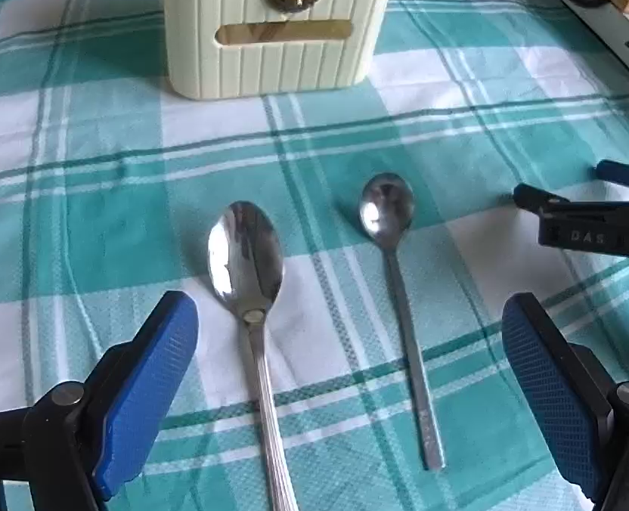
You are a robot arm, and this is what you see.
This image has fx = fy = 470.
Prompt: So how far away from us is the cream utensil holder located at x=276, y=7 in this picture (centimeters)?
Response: 26.9 centimeters

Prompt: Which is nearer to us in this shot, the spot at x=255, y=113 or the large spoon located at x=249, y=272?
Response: The large spoon located at x=249, y=272

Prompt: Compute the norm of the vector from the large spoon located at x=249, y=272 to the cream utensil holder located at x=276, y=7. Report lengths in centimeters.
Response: 16.7 centimeters

